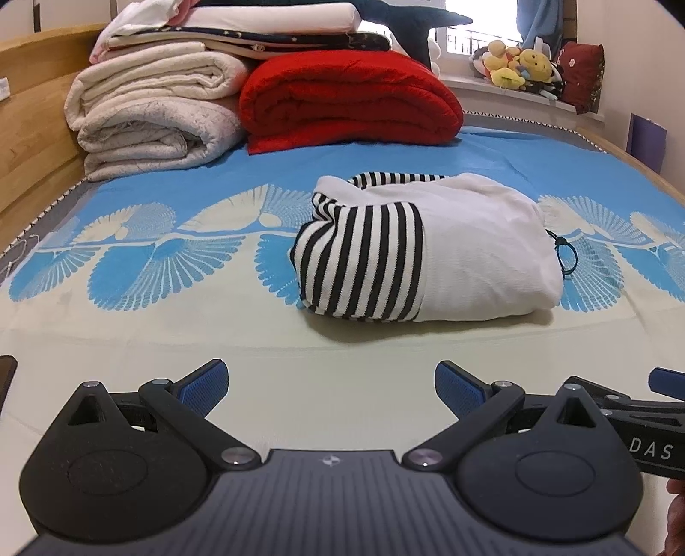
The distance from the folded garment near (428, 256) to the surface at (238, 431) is 21.9 cm.
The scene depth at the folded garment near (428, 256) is 27.3 cm.
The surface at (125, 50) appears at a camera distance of 57.8 cm.
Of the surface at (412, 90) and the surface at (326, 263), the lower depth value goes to the surface at (326, 263).
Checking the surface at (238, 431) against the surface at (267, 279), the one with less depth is the surface at (238, 431).
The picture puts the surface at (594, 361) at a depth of 25.5 cm.
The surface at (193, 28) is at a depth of 59.0 cm.
